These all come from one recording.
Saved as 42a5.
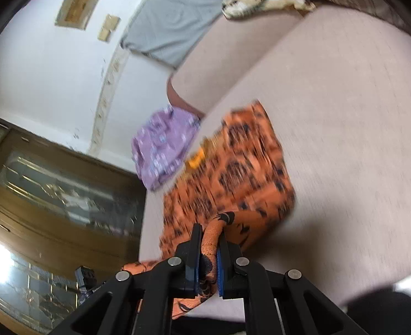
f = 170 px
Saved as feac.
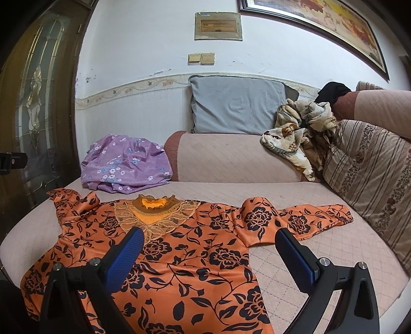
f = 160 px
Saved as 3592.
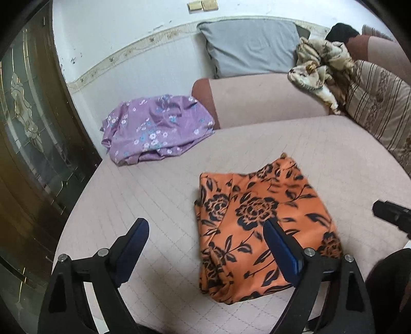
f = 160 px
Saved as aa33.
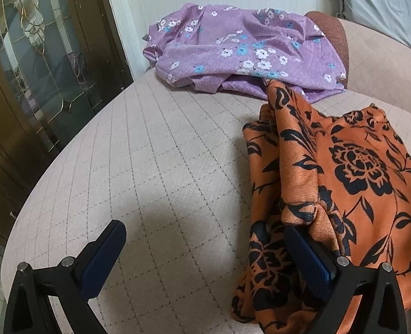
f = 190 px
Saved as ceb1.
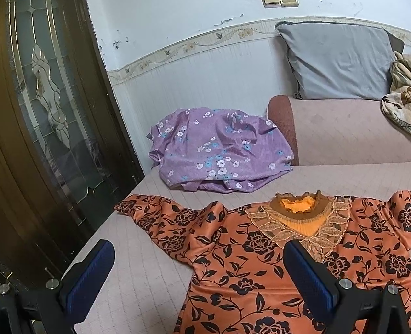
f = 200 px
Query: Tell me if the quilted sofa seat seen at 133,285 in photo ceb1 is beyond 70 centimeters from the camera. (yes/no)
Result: no
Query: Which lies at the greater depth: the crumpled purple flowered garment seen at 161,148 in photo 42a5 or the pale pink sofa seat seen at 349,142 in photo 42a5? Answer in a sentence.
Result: I think the crumpled purple flowered garment.
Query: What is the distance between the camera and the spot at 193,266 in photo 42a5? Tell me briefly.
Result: Looks like 7.0 centimeters.
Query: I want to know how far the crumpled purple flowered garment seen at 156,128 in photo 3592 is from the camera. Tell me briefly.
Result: Depth: 59.2 centimeters.
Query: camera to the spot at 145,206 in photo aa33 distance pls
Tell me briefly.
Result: 19.7 centimeters.
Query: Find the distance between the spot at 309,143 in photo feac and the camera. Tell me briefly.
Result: Depth: 67.7 centimeters.
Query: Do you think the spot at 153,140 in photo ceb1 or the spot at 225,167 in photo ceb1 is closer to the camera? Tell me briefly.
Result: Closer: the spot at 225,167 in photo ceb1
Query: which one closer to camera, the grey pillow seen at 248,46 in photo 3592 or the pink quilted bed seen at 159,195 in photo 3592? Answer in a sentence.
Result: It's the pink quilted bed.
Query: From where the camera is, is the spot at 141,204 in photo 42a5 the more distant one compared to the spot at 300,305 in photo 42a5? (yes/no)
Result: yes
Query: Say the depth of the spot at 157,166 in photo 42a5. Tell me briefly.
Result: Approximately 77.9 centimeters.
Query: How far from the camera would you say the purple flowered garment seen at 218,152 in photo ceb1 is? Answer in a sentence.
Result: The camera is 67.9 centimeters from the purple flowered garment seen at 218,152 in photo ceb1.
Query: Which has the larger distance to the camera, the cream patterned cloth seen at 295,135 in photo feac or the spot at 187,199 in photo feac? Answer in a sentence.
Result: The more distant is the cream patterned cloth seen at 295,135 in photo feac.
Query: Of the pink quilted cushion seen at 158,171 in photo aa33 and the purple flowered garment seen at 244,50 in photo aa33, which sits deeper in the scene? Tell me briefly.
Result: Farther: the purple flowered garment
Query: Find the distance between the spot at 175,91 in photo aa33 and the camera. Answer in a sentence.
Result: The spot at 175,91 in photo aa33 sits about 39.8 centimeters away.
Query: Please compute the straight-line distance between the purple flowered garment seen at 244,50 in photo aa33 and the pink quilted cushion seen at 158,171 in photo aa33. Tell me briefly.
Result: About 27.4 centimeters, straight-line.
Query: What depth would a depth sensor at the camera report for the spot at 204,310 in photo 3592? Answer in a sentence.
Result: It's roughly 19.1 centimeters from the lens.
